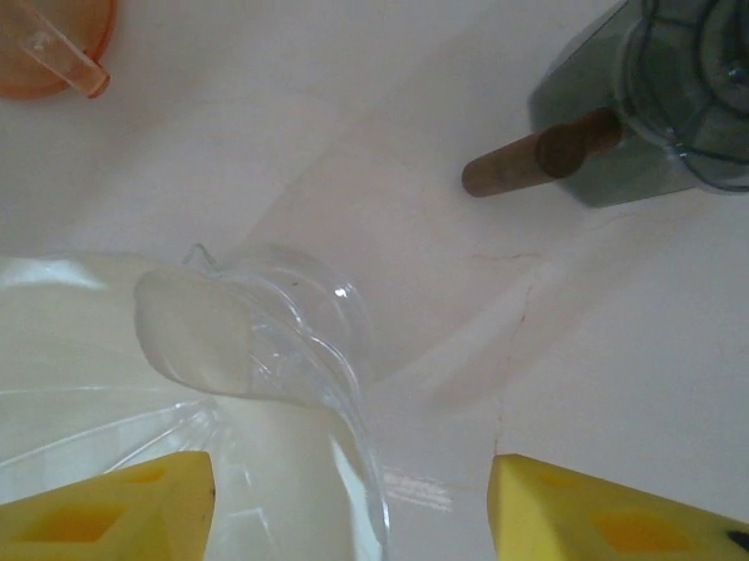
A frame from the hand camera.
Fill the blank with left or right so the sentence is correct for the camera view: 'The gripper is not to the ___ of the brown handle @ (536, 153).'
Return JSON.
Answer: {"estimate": "right"}
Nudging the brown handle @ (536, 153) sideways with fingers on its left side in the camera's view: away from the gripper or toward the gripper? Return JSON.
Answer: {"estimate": "away from the gripper"}
